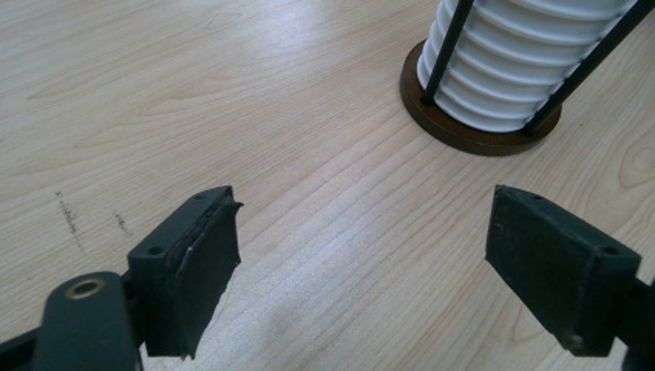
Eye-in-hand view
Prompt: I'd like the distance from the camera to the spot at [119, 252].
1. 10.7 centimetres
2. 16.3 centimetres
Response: 2. 16.3 centimetres

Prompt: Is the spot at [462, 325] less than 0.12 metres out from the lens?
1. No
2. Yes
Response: 1. No

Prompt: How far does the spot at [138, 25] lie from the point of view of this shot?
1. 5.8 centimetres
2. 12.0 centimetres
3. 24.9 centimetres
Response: 3. 24.9 centimetres

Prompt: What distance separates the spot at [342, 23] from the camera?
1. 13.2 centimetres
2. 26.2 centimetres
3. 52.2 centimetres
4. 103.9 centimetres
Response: 2. 26.2 centimetres

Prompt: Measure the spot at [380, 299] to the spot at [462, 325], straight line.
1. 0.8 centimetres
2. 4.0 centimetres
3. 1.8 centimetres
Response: 2. 4.0 centimetres

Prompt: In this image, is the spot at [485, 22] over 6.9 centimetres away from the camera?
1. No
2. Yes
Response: 2. Yes

